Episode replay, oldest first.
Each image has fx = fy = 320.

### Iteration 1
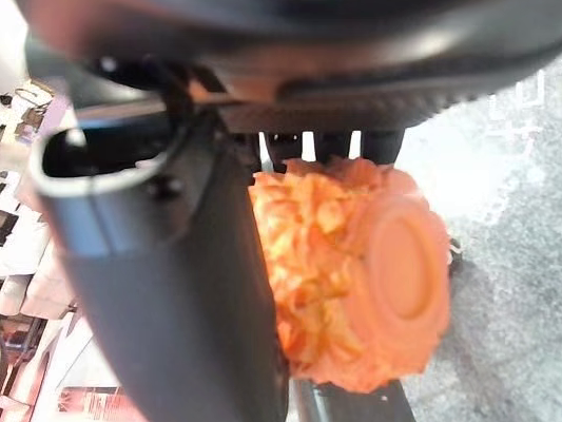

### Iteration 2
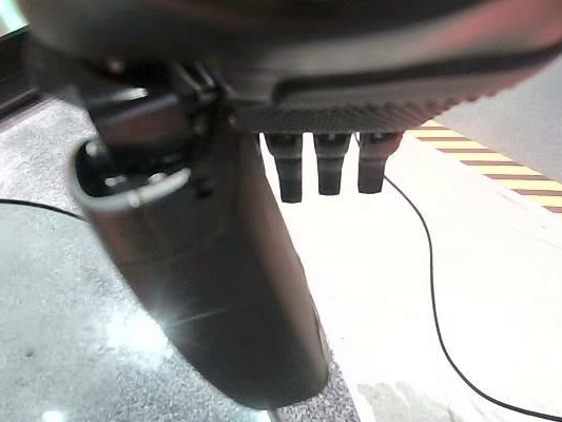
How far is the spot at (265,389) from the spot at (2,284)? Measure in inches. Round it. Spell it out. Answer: twenty-six inches
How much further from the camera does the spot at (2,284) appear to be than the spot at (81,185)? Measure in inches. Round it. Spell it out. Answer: twenty inches
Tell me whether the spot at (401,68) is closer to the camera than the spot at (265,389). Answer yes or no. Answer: yes
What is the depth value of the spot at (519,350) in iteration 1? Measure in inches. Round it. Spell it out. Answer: fifteen inches
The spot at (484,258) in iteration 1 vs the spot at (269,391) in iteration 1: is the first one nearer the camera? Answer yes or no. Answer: no
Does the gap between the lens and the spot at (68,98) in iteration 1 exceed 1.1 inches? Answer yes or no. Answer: yes
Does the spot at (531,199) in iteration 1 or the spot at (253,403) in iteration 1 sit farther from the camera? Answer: the spot at (531,199) in iteration 1
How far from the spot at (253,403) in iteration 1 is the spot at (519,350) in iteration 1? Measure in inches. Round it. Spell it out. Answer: nineteen inches
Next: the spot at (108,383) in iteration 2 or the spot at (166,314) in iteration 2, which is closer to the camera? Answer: the spot at (166,314) in iteration 2
